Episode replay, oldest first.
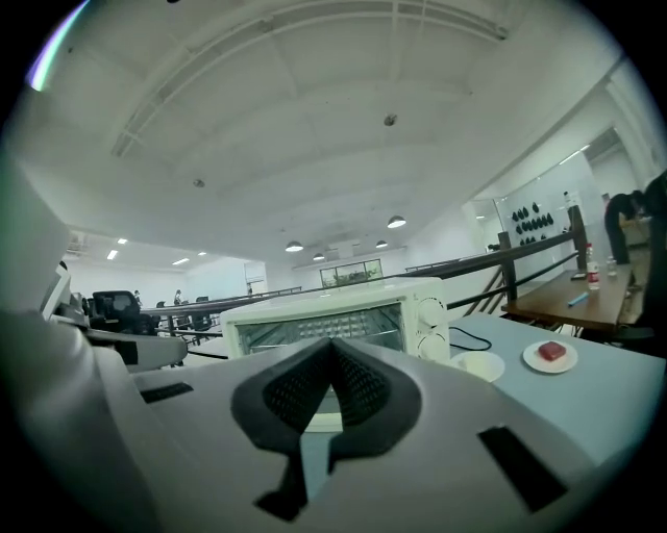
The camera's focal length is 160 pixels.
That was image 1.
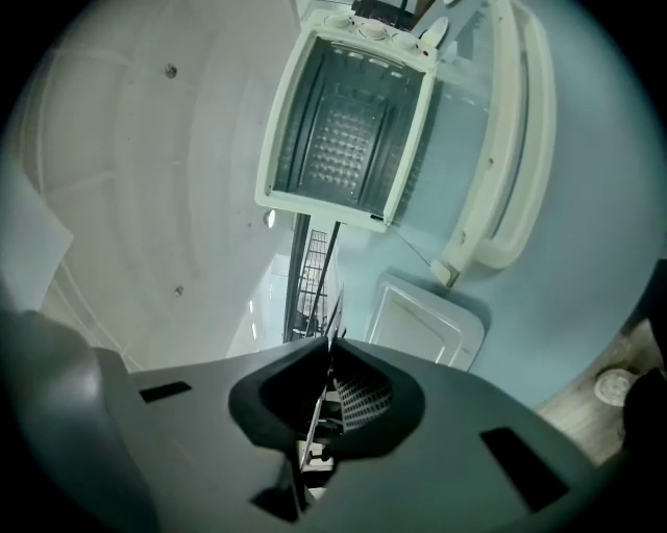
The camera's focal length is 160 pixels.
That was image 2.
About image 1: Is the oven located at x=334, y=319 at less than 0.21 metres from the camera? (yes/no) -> no
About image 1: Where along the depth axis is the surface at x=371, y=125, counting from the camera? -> The camera is 2.11 metres from the surface at x=371, y=125.
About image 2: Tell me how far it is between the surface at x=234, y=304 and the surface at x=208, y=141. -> Roughly 3.41 metres.
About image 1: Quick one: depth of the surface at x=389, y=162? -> Close to 2.93 metres.
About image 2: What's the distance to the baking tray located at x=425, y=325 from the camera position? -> 0.17 metres, roughly.
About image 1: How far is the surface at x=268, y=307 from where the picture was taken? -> 0.26 metres, roughly.
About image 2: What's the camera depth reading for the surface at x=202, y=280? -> 2.65 metres.
